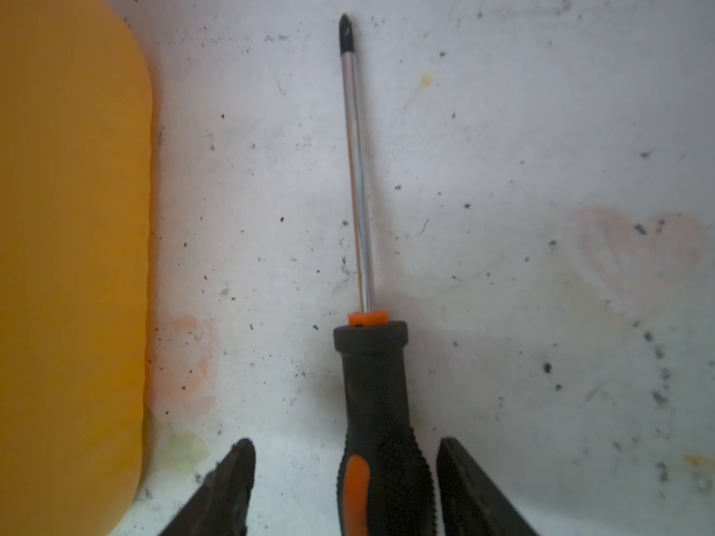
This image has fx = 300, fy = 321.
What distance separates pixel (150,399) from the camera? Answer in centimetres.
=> 13.4 cm
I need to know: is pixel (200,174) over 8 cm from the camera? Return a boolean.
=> true
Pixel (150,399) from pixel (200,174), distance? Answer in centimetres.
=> 9.9 cm
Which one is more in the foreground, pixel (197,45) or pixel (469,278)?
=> pixel (469,278)
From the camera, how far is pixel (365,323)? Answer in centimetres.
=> 9.7 cm
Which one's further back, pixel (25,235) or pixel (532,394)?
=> pixel (532,394)
